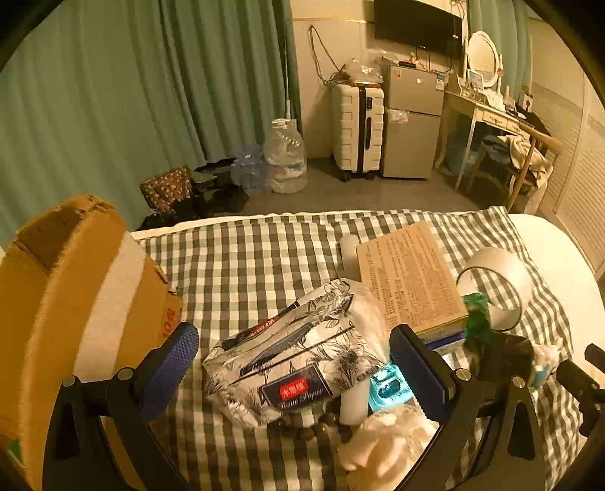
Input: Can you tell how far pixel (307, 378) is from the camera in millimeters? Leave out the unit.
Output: 125
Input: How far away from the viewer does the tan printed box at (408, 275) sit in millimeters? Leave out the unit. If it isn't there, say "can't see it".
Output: 162
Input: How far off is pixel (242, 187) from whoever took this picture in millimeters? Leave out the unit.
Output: 1367
